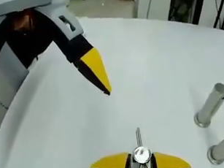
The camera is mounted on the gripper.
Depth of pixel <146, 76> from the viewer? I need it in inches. ~10.0 inches.
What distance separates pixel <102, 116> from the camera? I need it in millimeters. ~203 millimeters.
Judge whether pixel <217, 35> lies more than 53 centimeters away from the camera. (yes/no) No.
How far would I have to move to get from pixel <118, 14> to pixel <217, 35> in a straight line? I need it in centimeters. ~248.5 centimeters.
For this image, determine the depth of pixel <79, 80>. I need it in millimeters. ~256 millimeters.
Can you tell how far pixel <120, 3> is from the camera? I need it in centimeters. ~313.5 centimeters.
